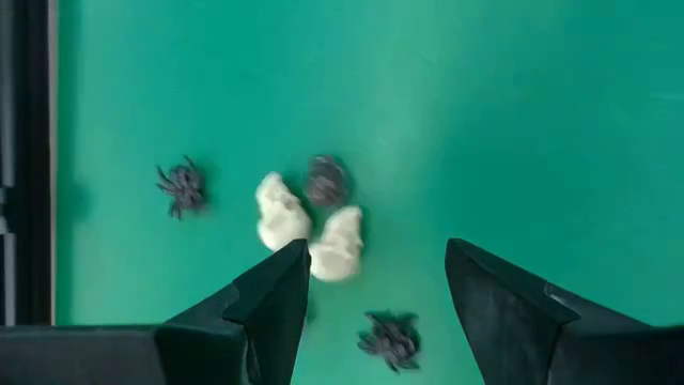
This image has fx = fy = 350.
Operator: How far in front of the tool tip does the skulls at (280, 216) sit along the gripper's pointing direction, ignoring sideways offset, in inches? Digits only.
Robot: 1.0
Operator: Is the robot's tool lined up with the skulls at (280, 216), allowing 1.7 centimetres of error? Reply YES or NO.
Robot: NO
